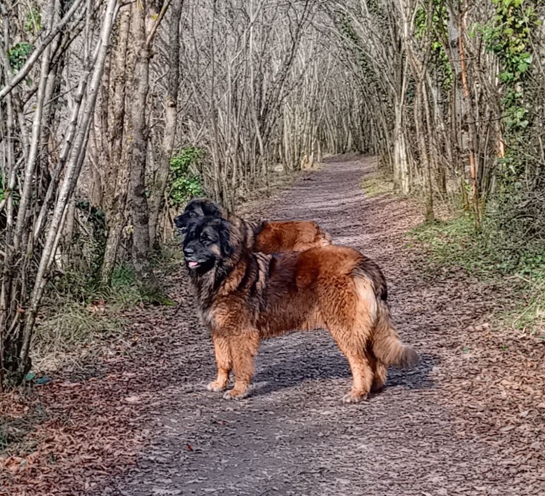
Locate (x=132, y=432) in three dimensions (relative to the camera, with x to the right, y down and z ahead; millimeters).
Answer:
(-1023, 1345, 4938)

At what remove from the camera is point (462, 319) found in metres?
7.52

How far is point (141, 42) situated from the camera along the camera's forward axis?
8516 mm

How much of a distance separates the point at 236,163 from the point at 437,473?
1436 centimetres

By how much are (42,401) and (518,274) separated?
19.3 feet

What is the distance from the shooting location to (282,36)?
1054 inches

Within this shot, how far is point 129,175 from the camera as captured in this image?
28.8 ft

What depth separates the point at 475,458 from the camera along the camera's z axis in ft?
14.2

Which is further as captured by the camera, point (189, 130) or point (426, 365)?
point (189, 130)

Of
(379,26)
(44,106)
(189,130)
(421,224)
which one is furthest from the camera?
(379,26)

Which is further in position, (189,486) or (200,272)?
(200,272)

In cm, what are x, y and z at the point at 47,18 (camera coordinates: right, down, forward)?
(-164, -168, 495)

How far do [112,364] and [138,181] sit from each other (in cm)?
275

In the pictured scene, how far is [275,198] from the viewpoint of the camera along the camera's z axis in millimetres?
21906

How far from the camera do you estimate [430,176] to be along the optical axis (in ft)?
43.3

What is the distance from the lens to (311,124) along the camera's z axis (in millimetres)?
34938

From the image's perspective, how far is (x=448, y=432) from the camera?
187 inches

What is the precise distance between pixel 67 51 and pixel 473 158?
6629mm

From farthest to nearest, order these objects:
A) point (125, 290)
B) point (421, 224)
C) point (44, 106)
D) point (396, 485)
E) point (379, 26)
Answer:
point (379, 26)
point (421, 224)
point (125, 290)
point (44, 106)
point (396, 485)

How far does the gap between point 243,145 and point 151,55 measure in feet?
43.9

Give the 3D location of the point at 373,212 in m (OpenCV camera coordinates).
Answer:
(2.60, -0.91, 17.45)

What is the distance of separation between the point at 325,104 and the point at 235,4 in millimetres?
26618

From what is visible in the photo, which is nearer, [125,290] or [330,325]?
[330,325]
